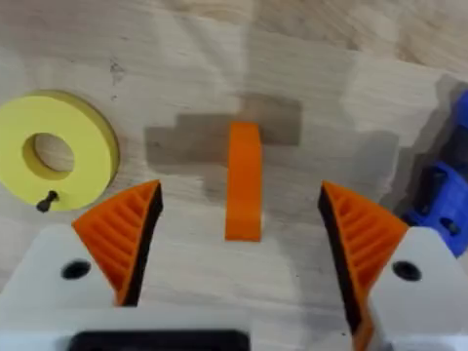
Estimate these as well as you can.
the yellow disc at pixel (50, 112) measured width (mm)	85
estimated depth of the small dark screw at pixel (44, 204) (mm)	253
